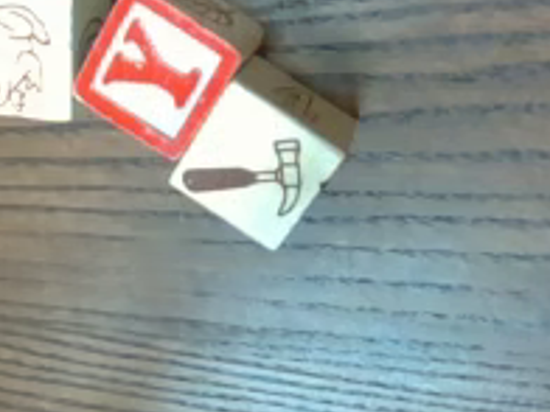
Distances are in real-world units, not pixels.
[request] Length of the straight line joining the spot at pixel (x=147, y=410) and the spot at pixel (x=220, y=74)?
[reply] approx. 0.117 m
[request] depth from camera for the spot at pixel (x=147, y=410)
[reply] approx. 0.272 m
[request] Quick one: depth of the spot at pixel (x=357, y=71)?
[reply] approx. 0.229 m
[request] Is the spot at pixel (x=220, y=74) more than 0.4 m from where the picture was taken?
[reply] no
[request] Determine whether the spot at pixel (x=276, y=130) is positioned farther from the camera than the spot at pixel (x=209, y=376).
[reply] no
[request] How far is the spot at pixel (x=192, y=26) from where the picture was taken?
[reply] approx. 0.201 m
